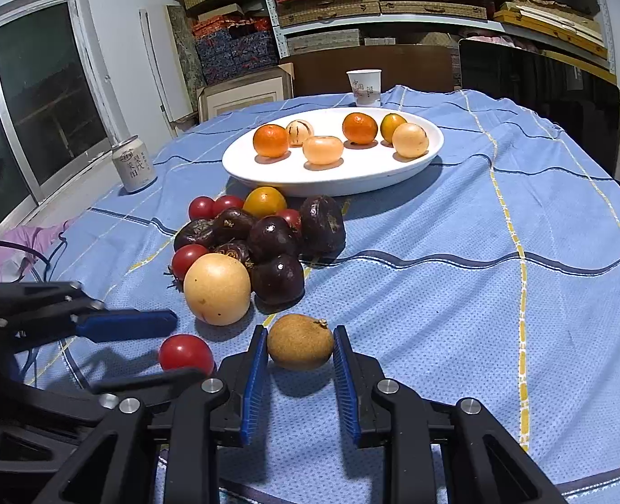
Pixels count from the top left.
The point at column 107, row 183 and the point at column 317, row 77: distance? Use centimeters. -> Around 123.2 cm, point to point.
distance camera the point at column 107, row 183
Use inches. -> The depth is 44.8 in.
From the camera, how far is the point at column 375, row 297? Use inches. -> Roughly 6.3 in from the viewpoint.
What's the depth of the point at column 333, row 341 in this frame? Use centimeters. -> The depth is 11.4 cm.
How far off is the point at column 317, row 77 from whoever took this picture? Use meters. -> It's 1.264 m away.
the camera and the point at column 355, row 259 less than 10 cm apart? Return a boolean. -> False
